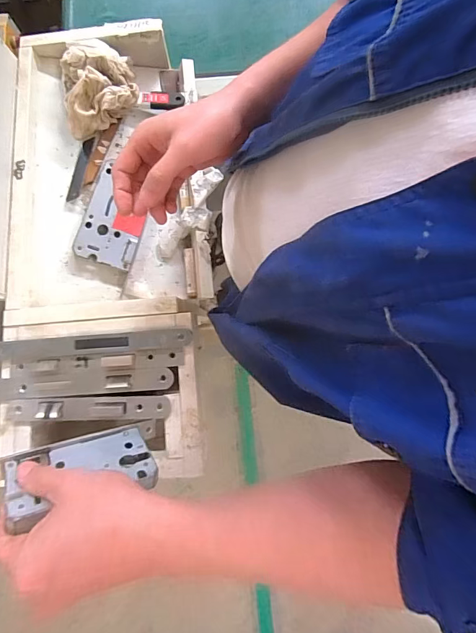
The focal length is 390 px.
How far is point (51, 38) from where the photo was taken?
436 mm

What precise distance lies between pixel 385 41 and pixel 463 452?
21.1 cm

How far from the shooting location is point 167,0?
0.709 metres

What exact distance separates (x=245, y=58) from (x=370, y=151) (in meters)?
0.685

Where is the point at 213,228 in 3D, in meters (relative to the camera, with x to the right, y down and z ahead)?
(-0.039, -0.130, 0.546)

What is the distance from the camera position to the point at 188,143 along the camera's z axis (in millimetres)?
295

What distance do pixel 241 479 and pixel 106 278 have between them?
1.311 metres

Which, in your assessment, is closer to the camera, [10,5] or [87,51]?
[87,51]

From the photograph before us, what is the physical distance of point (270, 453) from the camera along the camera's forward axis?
1.687 m

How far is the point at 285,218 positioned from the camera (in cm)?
30.9

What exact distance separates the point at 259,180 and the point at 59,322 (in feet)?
0.911

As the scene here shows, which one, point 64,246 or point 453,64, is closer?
point 453,64

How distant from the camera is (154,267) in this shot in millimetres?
521

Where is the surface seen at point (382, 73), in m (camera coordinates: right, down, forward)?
(0.080, -0.135, 0.200)

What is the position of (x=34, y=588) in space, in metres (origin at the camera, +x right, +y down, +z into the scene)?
(-0.143, 0.176, 0.309)

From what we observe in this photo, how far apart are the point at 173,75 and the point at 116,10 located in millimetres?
383

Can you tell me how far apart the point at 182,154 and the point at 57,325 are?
0.258 metres

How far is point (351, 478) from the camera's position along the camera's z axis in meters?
0.375

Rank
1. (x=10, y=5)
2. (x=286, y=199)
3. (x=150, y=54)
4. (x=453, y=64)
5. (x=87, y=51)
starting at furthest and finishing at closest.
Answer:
(x=10, y=5) → (x=150, y=54) → (x=87, y=51) → (x=286, y=199) → (x=453, y=64)

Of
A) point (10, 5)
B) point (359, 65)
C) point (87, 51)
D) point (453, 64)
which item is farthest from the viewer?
point (10, 5)

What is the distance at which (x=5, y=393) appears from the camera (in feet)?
1.435

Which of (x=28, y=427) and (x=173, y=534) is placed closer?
(x=173, y=534)

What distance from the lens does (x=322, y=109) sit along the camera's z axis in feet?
0.762
